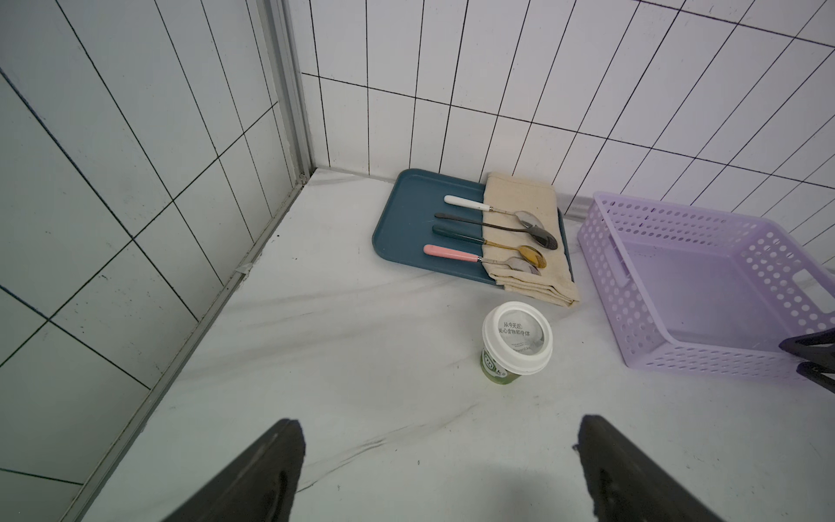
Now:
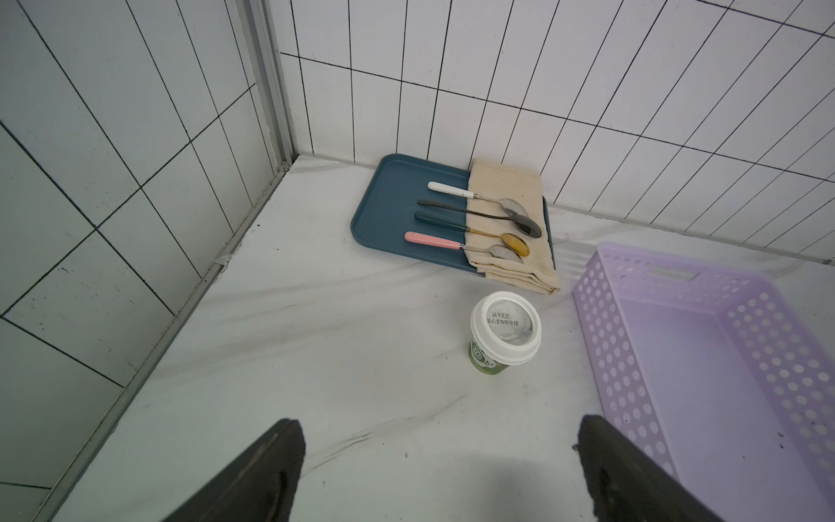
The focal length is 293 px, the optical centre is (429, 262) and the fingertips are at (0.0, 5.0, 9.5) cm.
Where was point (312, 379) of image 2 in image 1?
[327, 384]
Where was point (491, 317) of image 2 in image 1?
[503, 327]
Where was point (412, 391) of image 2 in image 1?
[424, 399]
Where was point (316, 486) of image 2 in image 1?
[331, 490]
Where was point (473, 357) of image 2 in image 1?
[485, 367]
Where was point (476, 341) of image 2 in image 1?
[488, 351]
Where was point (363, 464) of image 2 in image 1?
[376, 470]
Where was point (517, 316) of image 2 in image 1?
[528, 326]
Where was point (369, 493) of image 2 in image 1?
[382, 498]
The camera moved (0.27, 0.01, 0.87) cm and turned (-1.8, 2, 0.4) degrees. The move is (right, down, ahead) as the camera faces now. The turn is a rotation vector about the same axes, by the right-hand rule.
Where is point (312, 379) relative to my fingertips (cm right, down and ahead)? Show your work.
Match in image 1: (327, 384)
Lens distortion: small
Corrected for the turn = (327, 384) rotated by (1.8, -2, -0.4) degrees = (318, 376)
Disparity in x = 318 - 312 = 6 px, too small to triangulate
Depth ≈ 29.7 cm
Right of the camera ≈ -11.9 cm
Down from the camera ≈ 11.2 cm
Offset = (right, down, depth) - fingertips = (-11.9, 11.2, 29.7) - (0.0, 5.0, 9.5) = (-11.9, 6.2, 20.2) cm
Is that point where the fingertips would close? no
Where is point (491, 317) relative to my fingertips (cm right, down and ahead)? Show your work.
Match in image 1: (503, 327)
Lens distortion: small
Corrected for the turn = (503, 327) rotated by (1.8, -2, -0.4) degrees = (492, 316)
Disparity in x = 492 - 491 = 1 px, too small to triangulate
Depth ≈ 30.6 cm
Right of the camera ≈ 6.5 cm
Down from the camera ≈ 5.4 cm
Offset = (right, down, depth) - fingertips = (6.5, 5.4, 30.6) - (0.0, 5.0, 9.5) = (6.5, 0.4, 21.1) cm
Is that point where the fingertips would close? no
